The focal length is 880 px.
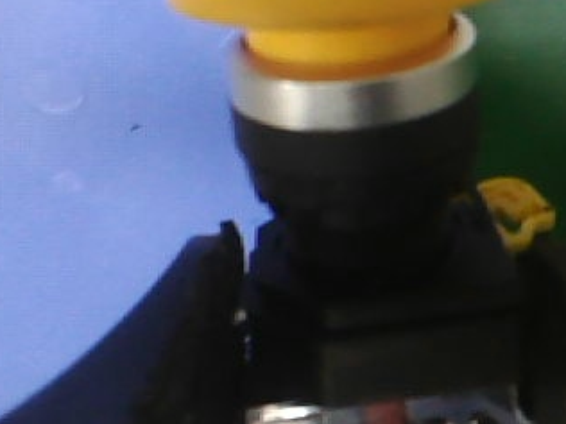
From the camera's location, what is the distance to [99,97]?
0.24 m

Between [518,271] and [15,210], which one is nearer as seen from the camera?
[518,271]

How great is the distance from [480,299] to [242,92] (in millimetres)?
38

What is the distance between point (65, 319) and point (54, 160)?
47 mm

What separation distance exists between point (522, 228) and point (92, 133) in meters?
0.15

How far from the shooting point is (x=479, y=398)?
114 millimetres

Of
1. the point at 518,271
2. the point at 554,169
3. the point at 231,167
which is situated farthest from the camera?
the point at 231,167

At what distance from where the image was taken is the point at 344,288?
10.9 cm

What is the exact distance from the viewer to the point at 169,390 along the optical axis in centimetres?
8.8

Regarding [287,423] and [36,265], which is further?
[36,265]

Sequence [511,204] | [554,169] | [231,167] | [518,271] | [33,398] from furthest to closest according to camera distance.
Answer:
[231,167], [554,169], [511,204], [518,271], [33,398]

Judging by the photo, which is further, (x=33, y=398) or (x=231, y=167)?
(x=231, y=167)

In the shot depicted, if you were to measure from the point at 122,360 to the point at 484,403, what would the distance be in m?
0.05

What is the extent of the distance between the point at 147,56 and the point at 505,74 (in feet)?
0.34

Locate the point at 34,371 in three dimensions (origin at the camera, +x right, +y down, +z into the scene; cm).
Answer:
(-7.1, 4.5, 27.4)

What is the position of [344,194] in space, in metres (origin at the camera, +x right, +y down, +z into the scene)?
(0.007, -0.002, 0.101)

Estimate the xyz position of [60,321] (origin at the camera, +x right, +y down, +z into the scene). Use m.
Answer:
(-0.063, 0.030, 0.267)

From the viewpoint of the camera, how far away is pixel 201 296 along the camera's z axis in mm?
105

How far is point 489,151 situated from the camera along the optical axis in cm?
17.7

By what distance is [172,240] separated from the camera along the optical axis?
25.0 cm

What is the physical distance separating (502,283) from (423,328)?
0.01 meters

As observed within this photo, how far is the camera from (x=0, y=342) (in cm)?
27.4

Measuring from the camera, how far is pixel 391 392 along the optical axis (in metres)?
0.11
